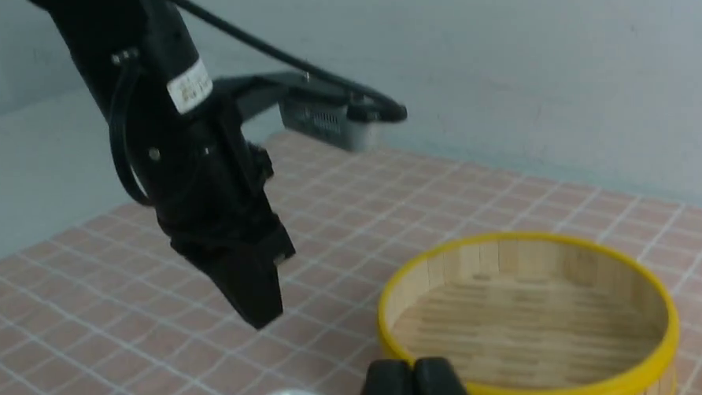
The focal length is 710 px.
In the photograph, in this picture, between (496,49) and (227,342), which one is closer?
(227,342)

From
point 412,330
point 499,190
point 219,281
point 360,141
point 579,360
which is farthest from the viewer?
point 499,190

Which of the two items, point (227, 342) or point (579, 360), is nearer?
point (579, 360)

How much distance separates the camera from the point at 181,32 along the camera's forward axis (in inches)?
13.67

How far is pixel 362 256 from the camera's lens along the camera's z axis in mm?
783

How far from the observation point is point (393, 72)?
1.02 m

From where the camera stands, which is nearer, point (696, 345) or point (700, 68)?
point (696, 345)

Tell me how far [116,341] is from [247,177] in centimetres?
38.3

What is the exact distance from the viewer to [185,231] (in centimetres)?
39.6

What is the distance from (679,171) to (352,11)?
49.6 cm

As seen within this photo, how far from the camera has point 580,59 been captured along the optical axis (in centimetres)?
82.7

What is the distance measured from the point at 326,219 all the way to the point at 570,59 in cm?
34.7

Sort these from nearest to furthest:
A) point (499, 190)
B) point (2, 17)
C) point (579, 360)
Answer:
point (579, 360) → point (499, 190) → point (2, 17)

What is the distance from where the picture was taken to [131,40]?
329 mm

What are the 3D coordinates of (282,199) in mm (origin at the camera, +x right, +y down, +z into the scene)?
(-91, 3, 957)

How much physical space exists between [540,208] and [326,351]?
342mm

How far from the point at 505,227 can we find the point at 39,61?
41.48 inches

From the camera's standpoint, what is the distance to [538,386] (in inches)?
19.51

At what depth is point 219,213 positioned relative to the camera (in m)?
0.39

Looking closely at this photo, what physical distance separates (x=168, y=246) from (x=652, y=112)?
58.2 cm

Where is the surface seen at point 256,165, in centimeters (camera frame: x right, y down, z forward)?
(-5.3, -1.8, 40.4)

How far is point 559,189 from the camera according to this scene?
2.860 ft

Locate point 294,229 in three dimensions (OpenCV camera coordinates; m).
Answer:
(-0.068, 0.039, 0.867)
